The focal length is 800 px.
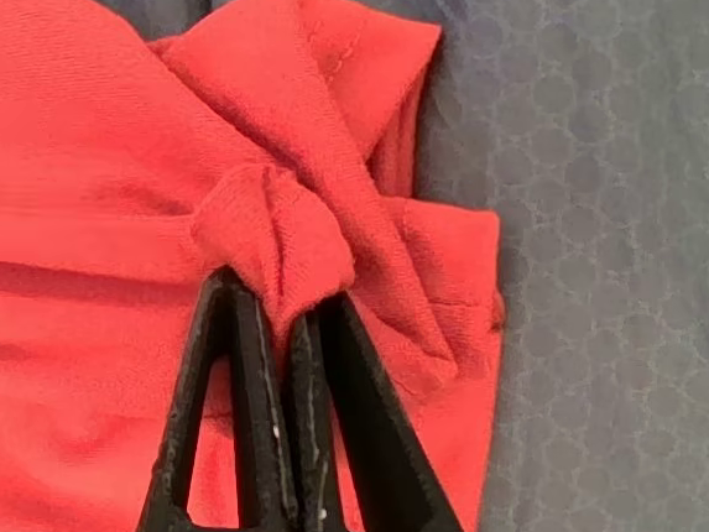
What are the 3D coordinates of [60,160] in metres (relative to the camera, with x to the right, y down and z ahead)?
(-0.050, -0.018, 0.130)

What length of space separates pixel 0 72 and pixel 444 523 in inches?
3.96

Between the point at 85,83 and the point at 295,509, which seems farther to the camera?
the point at 85,83

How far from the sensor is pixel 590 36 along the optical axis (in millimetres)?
153

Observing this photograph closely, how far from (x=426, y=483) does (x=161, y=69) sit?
7.7cm

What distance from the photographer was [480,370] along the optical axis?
0.490 ft

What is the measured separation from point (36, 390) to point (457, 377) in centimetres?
7.5

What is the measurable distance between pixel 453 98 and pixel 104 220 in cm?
6.9

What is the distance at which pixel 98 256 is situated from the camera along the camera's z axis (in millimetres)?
127

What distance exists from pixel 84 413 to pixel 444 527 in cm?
7.8

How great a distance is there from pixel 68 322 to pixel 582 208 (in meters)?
0.096

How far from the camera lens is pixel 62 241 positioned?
0.416 ft

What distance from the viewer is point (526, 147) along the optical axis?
15.6cm

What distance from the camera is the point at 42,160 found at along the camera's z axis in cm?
13.0

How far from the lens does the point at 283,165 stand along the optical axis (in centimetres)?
12.8

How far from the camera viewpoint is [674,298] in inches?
6.42

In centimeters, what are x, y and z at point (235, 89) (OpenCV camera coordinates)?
(-1.9, -2.8, 12.7)

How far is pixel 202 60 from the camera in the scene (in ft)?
0.420

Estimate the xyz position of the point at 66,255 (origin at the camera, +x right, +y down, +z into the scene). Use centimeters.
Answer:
(-4.8, -0.2, 12.7)
